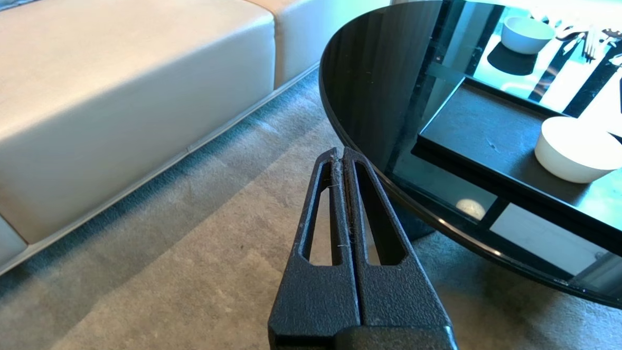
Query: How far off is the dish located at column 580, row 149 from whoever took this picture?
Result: 51 cm
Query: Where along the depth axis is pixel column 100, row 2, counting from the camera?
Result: 89 cm
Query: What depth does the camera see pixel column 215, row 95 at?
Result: 95 cm
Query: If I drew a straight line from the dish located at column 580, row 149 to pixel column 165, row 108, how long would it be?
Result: 81 cm
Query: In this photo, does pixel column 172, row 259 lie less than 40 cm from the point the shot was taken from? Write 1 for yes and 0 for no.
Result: 0
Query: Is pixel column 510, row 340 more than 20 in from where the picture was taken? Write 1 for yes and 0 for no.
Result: 1
